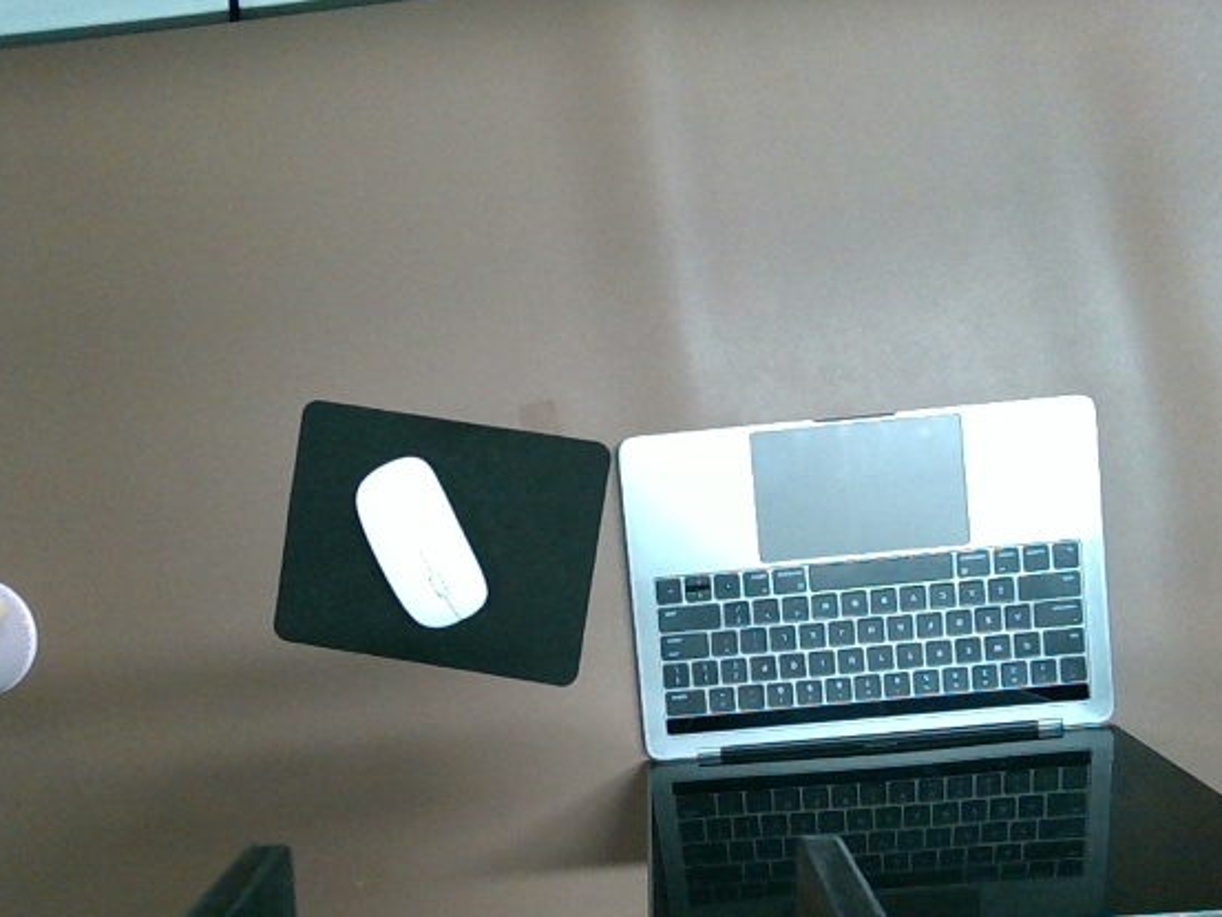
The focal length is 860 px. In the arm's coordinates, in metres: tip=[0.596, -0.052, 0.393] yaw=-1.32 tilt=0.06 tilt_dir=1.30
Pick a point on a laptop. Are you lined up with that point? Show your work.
Laptop: pixel (885, 582)
Where the gripper would land: (621, 597)
Gap right in the picture ~ 0.169 m
Gap up in the picture ~ 0.009 m
Picture right, in the arm's axes = (cos(yaw), sin(yaw)) = (cos(-1.32), sin(-1.32)) = (0.248, -0.969)
Picture up, in the arm's axes = (-sin(yaw), cos(yaw)) = (0.969, 0.248)
Move = gap right * picture right + gap up * picture up = 0.169 * (0.248, -0.969) + 0.009 * (0.969, 0.248) = (0.051, -0.162) m
New position = tip + move = (0.596, -0.052) + (0.051, -0.162) = (0.647, -0.214) m
Length of the move = sqrt(0.051**2 + (-0.162)**2) = 0.170 m
Lined up (within 0.02 m)? 0.170 >= 0.02, so no
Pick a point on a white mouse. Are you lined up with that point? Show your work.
White mouse: pixel (412, 529)
Where the gripper would land: (621, 597)
Gap right in the picture ~ -0.130 m
Gap up in the picture ~ 0.048 m
Picture right, in the arm's axes = (cos(yaw), sin(yaw)) = (cos(-1.32), sin(-1.32)) = (0.248, -0.969)
Picture up, in the arm's axes = (-sin(yaw), cos(yaw)) = (0.969, 0.248)
Move = gap right * picture right + gap up * picture up = -0.130 * (0.248, -0.969) + 0.048 * (0.969, 0.248) = (0.014, 0.138) m
New position = tip + move = (0.596, -0.052) + (0.014, 0.138) = (0.610, 0.086) m
Length of the move = sqrt(0.014**2 + 0.138**2) = 0.139 m
Lined up (within 0.02 m)? 0.139 >= 0.02, so no
